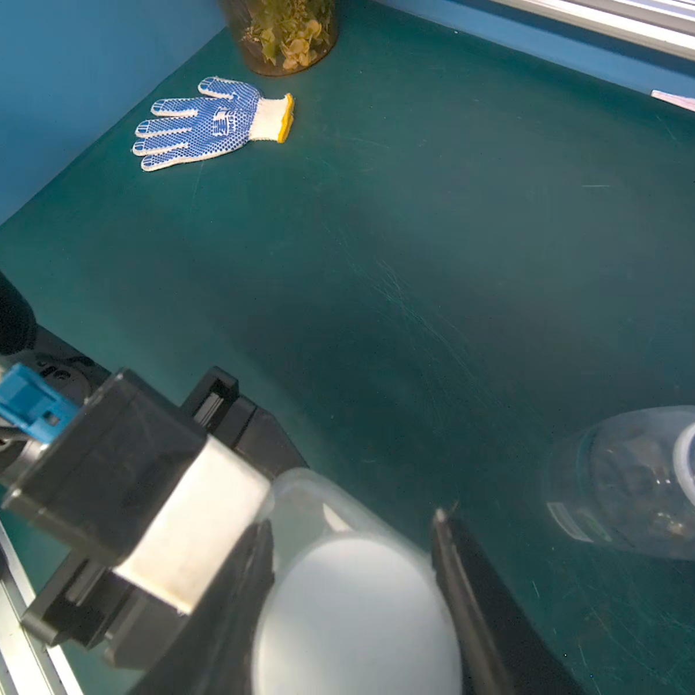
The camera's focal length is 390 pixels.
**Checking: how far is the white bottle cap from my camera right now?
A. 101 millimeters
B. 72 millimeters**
B

